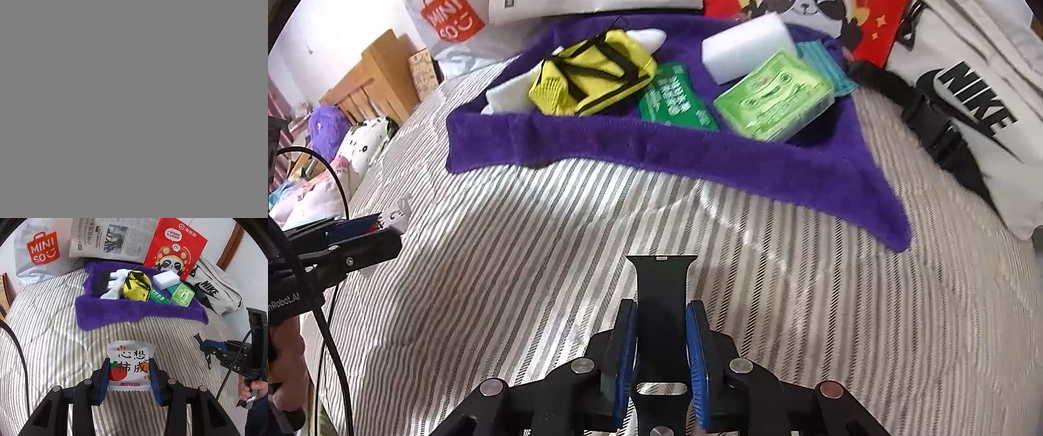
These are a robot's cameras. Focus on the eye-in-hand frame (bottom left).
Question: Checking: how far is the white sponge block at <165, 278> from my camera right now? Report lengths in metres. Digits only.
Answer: 0.319

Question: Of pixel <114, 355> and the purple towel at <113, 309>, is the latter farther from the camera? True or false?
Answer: True.

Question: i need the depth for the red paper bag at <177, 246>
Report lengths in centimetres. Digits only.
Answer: 30.8

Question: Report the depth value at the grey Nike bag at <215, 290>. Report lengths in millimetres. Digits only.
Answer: 375

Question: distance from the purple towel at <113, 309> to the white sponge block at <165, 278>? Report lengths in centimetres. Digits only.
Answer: 22.5

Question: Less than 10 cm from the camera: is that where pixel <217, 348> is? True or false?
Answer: False.

